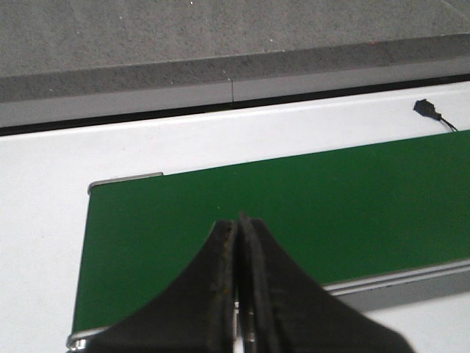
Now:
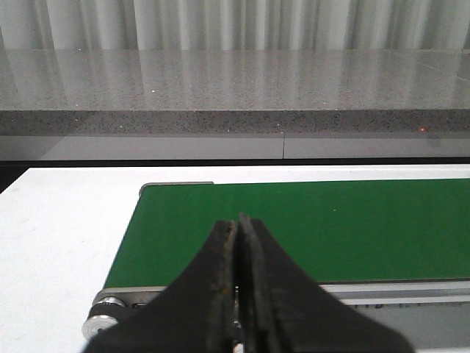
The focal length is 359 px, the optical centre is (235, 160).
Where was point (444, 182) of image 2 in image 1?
[384, 144]
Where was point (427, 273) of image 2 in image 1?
[359, 266]
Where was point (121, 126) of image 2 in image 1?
[51, 90]
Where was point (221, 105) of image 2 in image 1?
[160, 54]
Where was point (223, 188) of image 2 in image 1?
[174, 178]
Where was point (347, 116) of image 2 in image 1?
[296, 56]
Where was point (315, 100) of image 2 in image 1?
[262, 35]
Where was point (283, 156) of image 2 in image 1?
[232, 99]
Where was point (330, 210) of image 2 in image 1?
[278, 196]
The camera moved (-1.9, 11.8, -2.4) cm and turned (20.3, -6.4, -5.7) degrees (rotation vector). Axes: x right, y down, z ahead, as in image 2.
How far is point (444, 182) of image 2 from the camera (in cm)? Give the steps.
Match in image 1: (384, 144)
Lens distortion: small
Without the rotation = (384, 144) rotated by (-20.3, 6.4, 5.7) degrees = (439, 297)
Parallax in y = 297 - 182 = 115 px
Pixels from centre = 297 - 160 = 137 px
Depth = (focal length * move down - pixels from centre * move ahead) / parallax = (359 * 11.8 - 137 * (-2.4)) / 115 = (4236.2 - (-328.8)) / 115 = 4565 / 115 = 39.7 cm
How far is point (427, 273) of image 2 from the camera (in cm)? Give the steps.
Match in image 1: (359, 266)
Lens distortion: small
Without the rotation = (359, 266) rotated by (-20.3, 6.4, 5.7) degrees = (417, 458)
Parallax in y = 458 - 273 = 185 px
Pixels from centre = 458 - 160 = 298 px
Depth = (focal length * move down - pixels from centre * move ahead) / parallax = (359 * 11.8 - 298 * (-2.4)) / 185 = (4236.2 - (-715.2)) / 185 = 4951.4 / 185 = 26.8 cm
